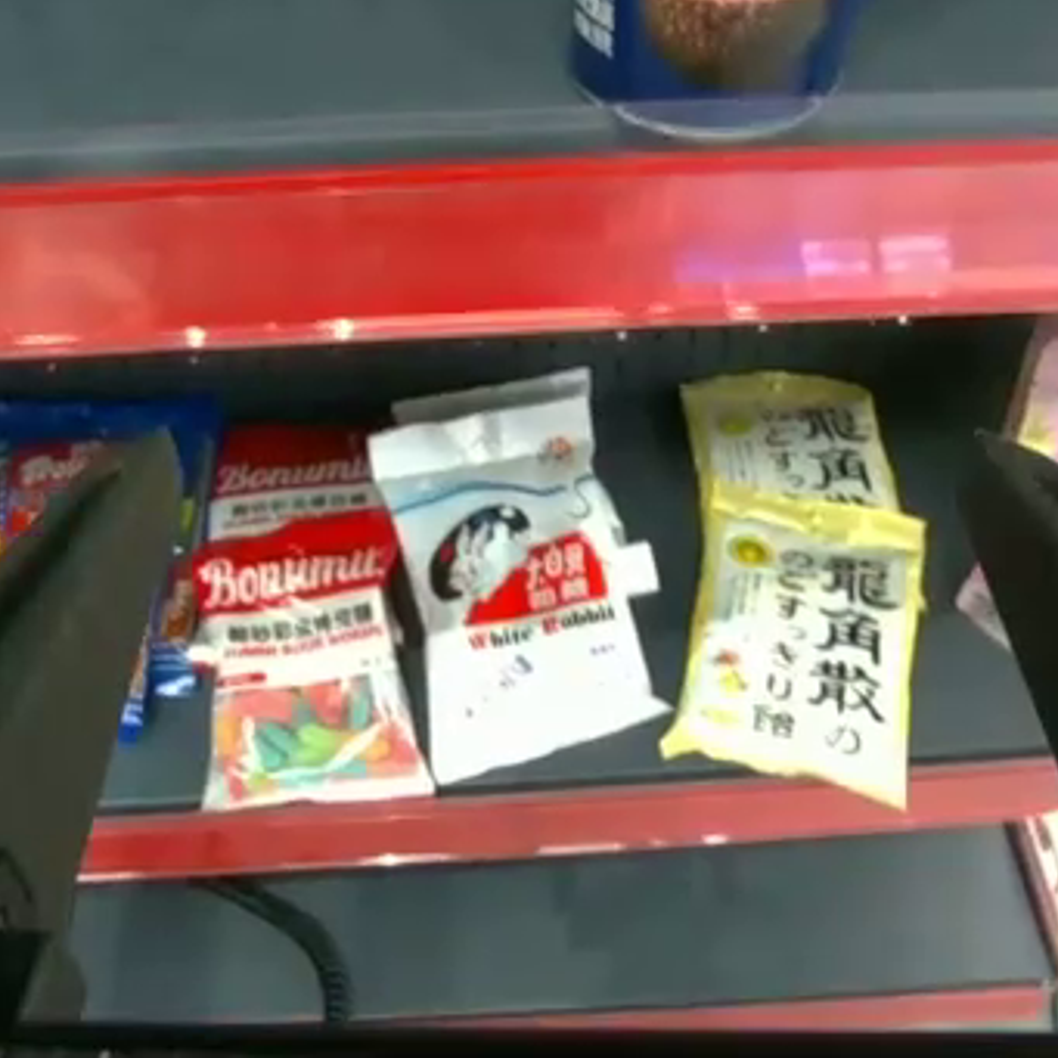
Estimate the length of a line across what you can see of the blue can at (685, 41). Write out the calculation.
True size ≈ 6.2 cm
Edges: (569, 41), (848, 41)
Size in the image = 848 - 569 = 279 px
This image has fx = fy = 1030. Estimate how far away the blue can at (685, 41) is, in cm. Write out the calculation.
Distance from the camera = focal length * true size / size in the image = 1030 * 6.2 / 279 = 22.9 cm
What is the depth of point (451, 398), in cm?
69.1
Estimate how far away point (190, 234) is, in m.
0.23
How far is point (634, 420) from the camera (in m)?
0.72
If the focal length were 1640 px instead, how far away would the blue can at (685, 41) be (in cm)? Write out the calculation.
Distance from the camera = focal length * true size / size in the image = 1640 * 6.2 / 279 = 36.4 cm
